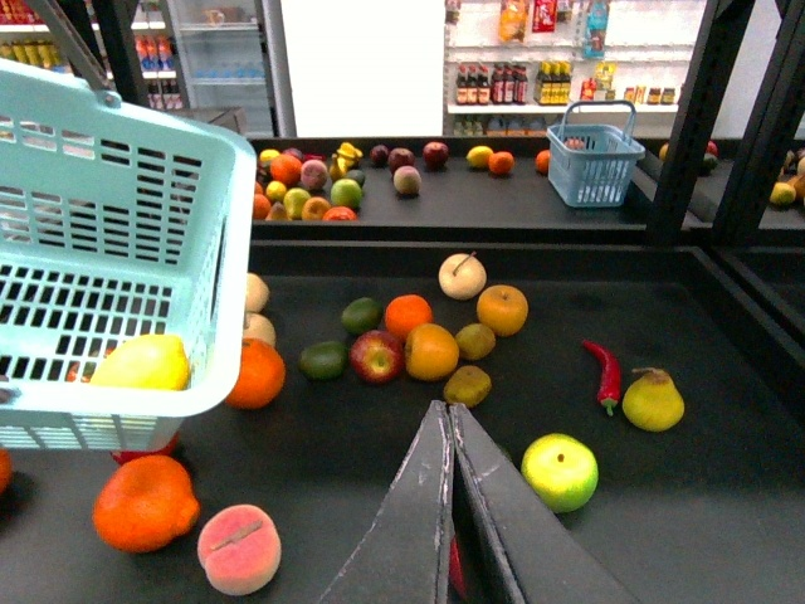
> the red apple at (375, 352) how wide
Report lengths in cm. Reply in plain English.
In reality, the red apple at (375, 352) is 8.2 cm wide.
> Which has more distance from the camera: the green apple at (560, 468) or the peach at (239, 540)? Reply in plain English.
Looking at the peach at (239, 540) and the green apple at (560, 468), the one further back is the green apple.
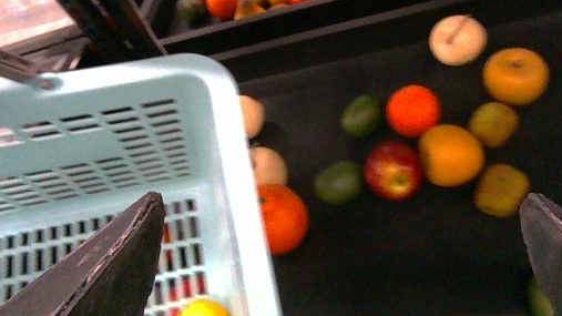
> Which has more distance from the camera: the red apple at (391, 171) or the pear at (248, 8)? Reply in plain English.
Looking at the pear at (248, 8) and the red apple at (391, 171), the one further back is the pear.
